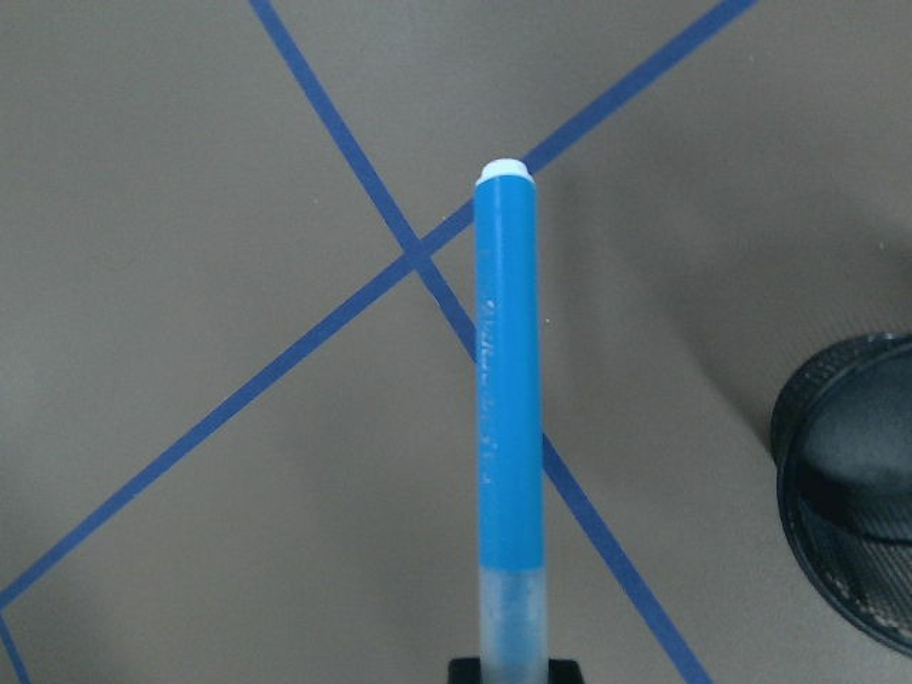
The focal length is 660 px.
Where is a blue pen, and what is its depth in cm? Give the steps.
Pixel: (510, 520)
Endpoints: (477, 422), (540, 421)
Size in pixels = √((540 − 477)² + (422 − 421)²) = 63 px
True size ≈ 1.6 cm
Distance from the camera = focal length × true size / size in pixels = 660 × 1.6 / 63 = 16.8 cm
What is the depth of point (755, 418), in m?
0.272
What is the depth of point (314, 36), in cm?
35.1
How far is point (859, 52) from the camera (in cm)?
25.7
